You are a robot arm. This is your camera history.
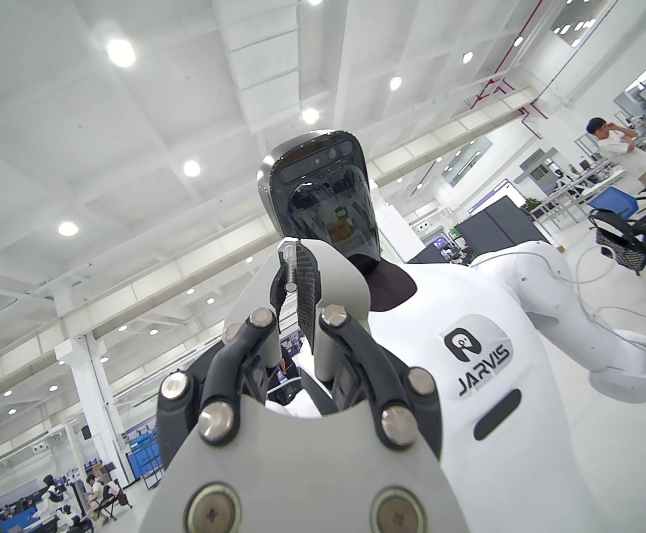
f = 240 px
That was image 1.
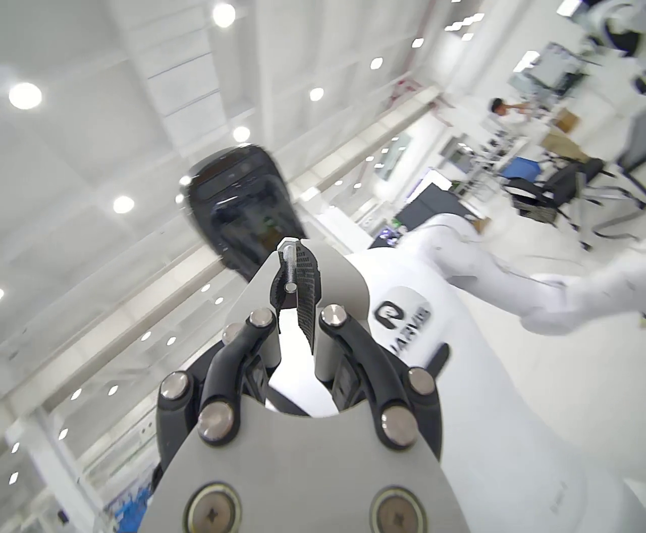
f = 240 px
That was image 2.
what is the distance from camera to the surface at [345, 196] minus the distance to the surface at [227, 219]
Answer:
5.99 metres
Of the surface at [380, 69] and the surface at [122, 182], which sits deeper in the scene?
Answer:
The surface at [380, 69]
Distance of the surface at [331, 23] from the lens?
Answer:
3.18 metres
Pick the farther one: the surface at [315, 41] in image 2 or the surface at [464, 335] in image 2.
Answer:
The surface at [315, 41] in image 2
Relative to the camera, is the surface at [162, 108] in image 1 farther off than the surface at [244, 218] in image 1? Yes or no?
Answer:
No
